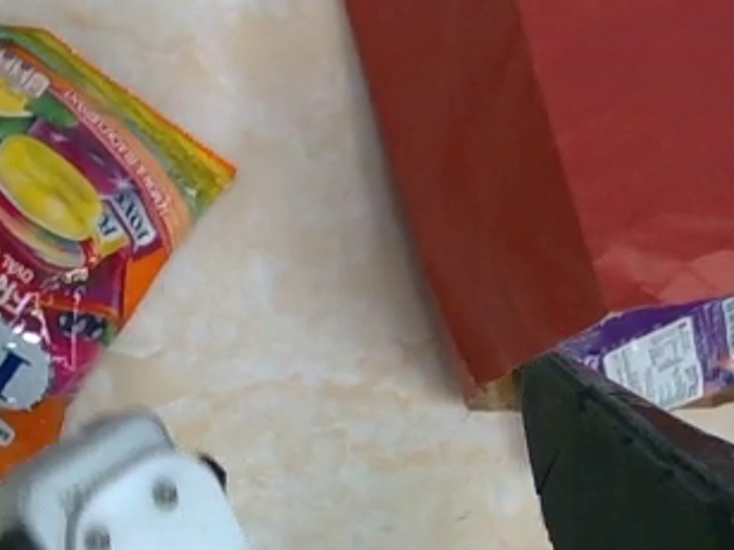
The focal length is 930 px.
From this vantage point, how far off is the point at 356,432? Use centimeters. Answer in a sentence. From the lens, the point at 356,432 is about 47.2 cm away.
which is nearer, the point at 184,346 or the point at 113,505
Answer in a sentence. Looking at the point at 184,346 and the point at 113,505, the camera sits closer to the point at 113,505.
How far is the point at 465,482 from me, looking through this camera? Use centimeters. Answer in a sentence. The depth of the point at 465,482 is 50.3 cm.
